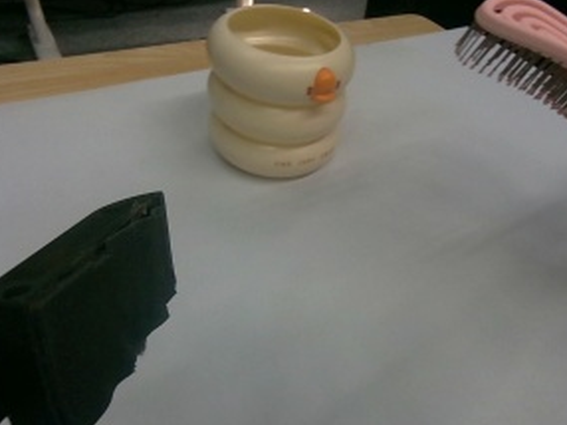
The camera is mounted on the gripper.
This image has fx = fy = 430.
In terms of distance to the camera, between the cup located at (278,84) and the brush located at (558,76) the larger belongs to the cup.
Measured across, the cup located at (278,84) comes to 0.094 m.
